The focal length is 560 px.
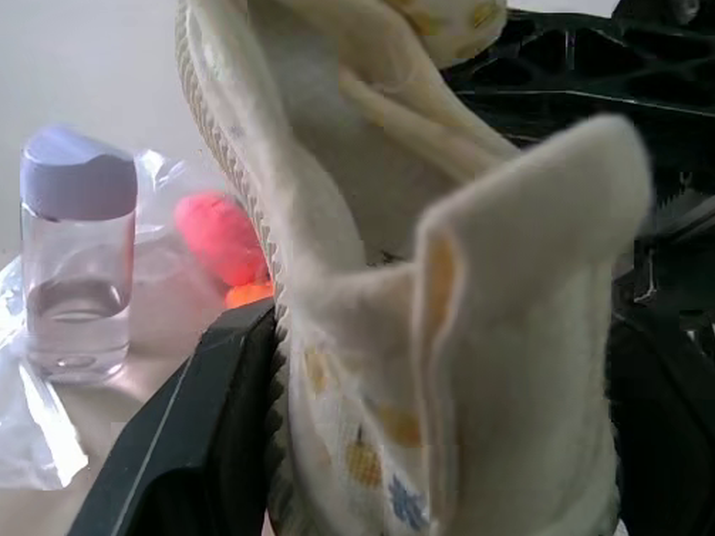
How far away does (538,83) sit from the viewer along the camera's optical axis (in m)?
0.088

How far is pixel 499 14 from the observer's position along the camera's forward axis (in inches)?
3.21

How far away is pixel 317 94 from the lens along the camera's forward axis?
2.81 inches

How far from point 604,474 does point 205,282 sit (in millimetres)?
351

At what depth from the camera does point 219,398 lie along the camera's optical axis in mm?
65

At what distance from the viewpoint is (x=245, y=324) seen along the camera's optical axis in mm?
78

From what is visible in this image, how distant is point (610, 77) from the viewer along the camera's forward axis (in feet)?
0.296

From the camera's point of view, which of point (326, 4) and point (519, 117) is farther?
point (519, 117)

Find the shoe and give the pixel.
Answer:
(427, 373)

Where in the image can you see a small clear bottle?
(73, 272)

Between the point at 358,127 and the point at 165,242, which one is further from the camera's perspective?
the point at 165,242

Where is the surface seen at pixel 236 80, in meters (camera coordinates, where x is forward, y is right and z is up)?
(0.069, -0.015, 0.023)

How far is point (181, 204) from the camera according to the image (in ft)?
1.243

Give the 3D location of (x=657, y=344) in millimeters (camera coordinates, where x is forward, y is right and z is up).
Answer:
(71, 39, -10)

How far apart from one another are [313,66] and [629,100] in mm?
52

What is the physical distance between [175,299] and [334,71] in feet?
1.080

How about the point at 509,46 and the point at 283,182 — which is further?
the point at 509,46

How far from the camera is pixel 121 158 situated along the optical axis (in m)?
0.282

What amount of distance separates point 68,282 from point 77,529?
0.258 metres
